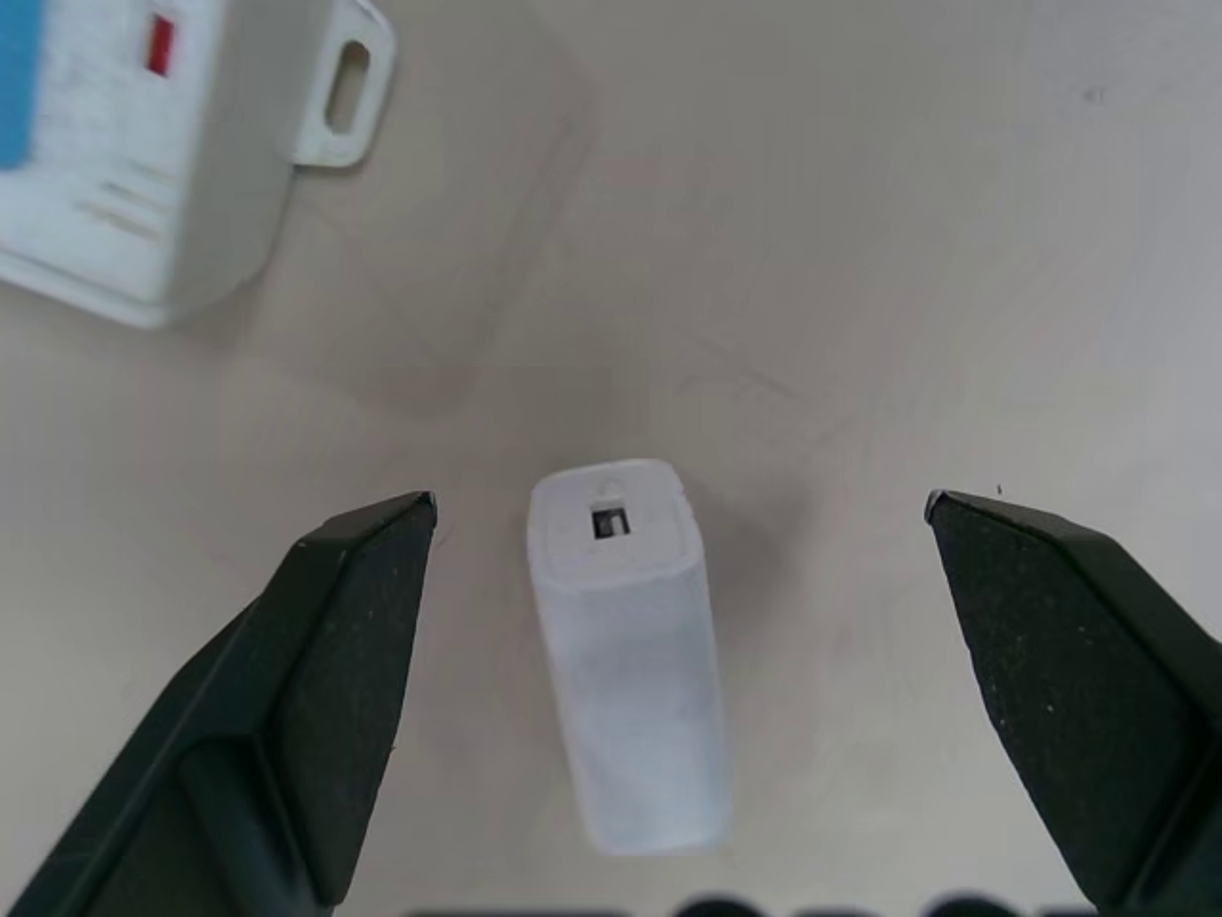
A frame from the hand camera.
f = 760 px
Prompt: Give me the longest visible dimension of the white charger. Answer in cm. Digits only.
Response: 6

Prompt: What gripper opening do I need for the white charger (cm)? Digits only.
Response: 2

